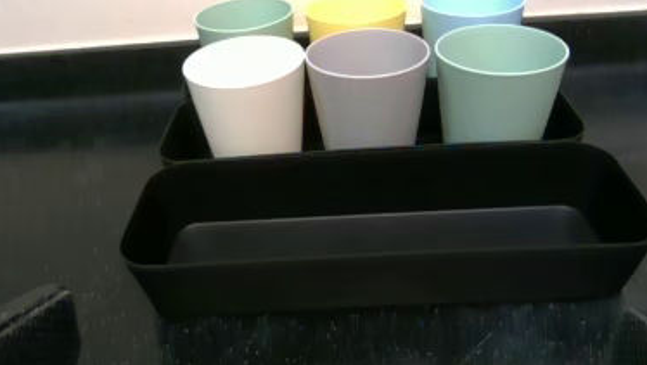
Give me the range from the camera to the point at (480, 203). [cm] Number only. -> 34
Give me the depth of the point at (391, 284). [cm] Number only. -> 27
Find the depth of the point at (310, 21). [cm] Number only. -> 41
What's nearer the camera in this picture, the point at (173, 61) or the point at (288, 225)? -> point at (288, 225)
How far do you reckon the point at (480, 203) is from the point at (173, 61)? [cm] Number only. -> 29
How far is it from the point at (288, 225) over to the point at (336, 213)? [cm] Number only. -> 3
Find the depth of the point at (336, 213). [cm] Number only. -> 34
